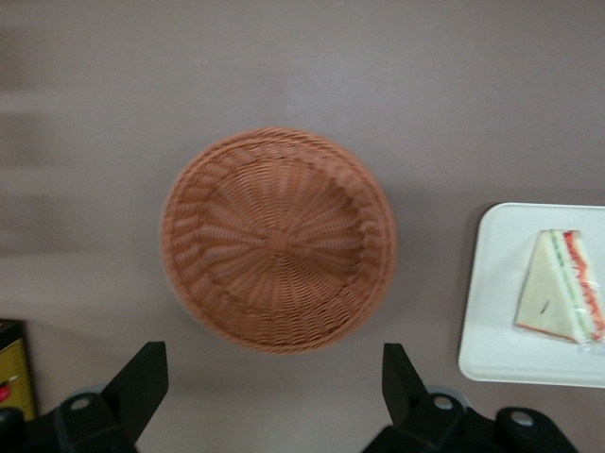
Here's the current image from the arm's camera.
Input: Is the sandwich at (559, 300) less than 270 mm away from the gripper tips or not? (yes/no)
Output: no
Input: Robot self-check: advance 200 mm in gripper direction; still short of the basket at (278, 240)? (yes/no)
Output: yes
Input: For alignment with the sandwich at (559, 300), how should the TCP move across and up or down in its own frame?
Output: right: 326 mm / down: 79 mm
